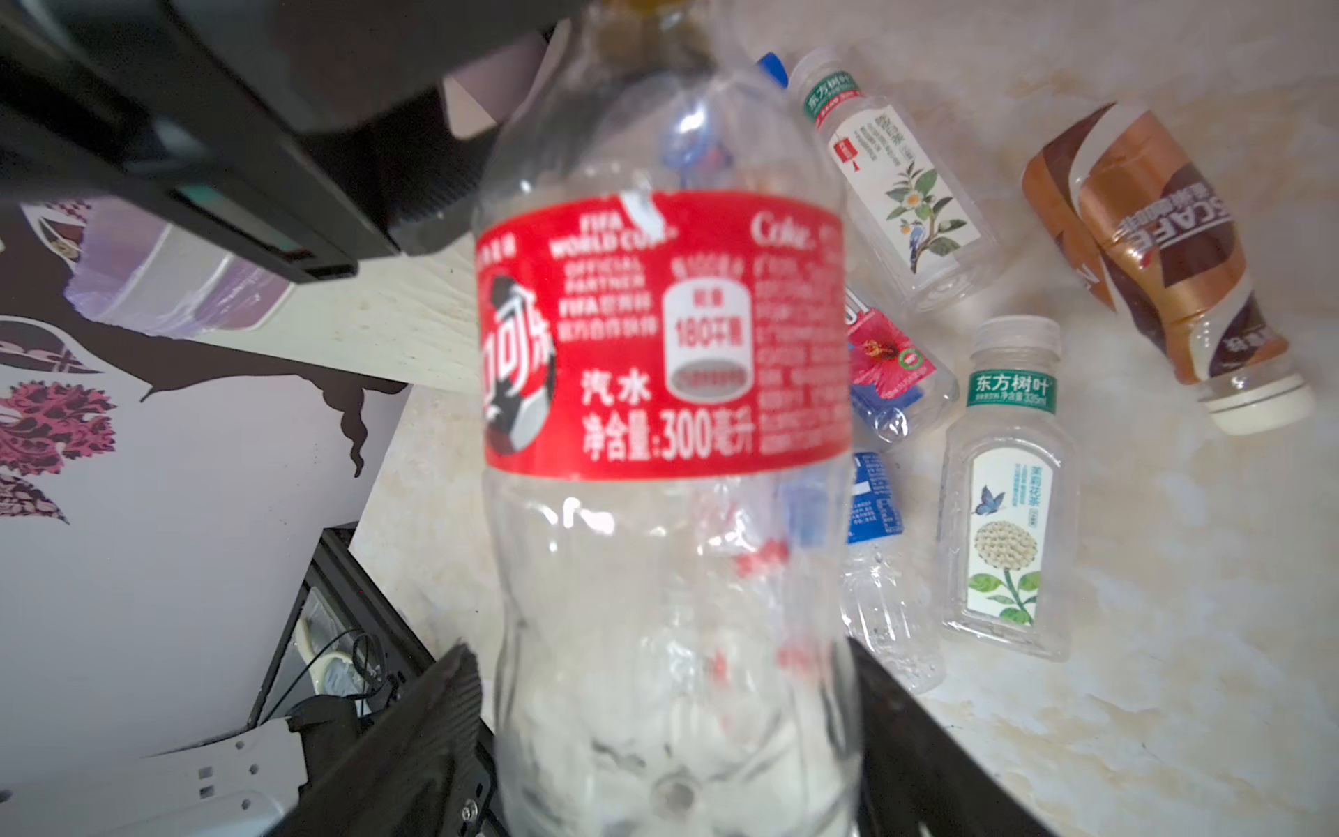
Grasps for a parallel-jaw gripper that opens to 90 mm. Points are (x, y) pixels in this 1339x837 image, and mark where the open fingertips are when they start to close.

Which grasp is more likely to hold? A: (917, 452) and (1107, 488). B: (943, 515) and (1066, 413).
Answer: A

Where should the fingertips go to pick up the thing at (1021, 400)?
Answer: [[921, 463], [1098, 486]]

